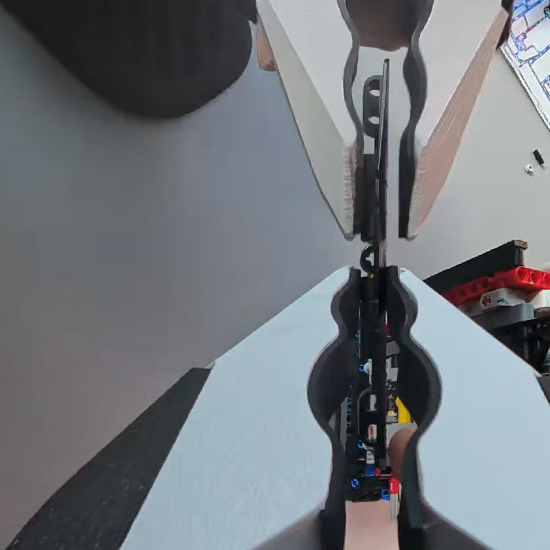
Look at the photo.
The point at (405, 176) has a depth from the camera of 5 inches.
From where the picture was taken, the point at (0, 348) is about 12 inches away.
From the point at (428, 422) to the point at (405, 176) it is 3 inches.
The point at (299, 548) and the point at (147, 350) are 11 inches apart.
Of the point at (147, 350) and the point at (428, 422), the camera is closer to the point at (428, 422).
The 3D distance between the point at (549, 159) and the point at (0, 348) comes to 20 inches.
